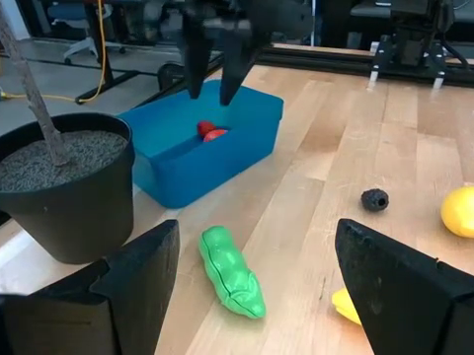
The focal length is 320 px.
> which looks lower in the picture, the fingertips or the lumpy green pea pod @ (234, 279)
the lumpy green pea pod @ (234, 279)
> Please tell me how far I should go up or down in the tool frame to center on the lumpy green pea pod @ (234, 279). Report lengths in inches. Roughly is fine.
down: 4 inches
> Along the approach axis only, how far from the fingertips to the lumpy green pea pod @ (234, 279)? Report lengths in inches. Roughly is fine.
4 inches
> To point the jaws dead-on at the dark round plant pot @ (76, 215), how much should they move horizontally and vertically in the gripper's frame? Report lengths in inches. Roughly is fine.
left: 5 inches / down: 2 inches
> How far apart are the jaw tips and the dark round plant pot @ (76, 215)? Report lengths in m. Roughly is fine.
0.18 metres
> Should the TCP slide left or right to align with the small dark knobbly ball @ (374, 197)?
right
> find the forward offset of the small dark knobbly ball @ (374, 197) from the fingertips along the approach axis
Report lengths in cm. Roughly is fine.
19 centimetres
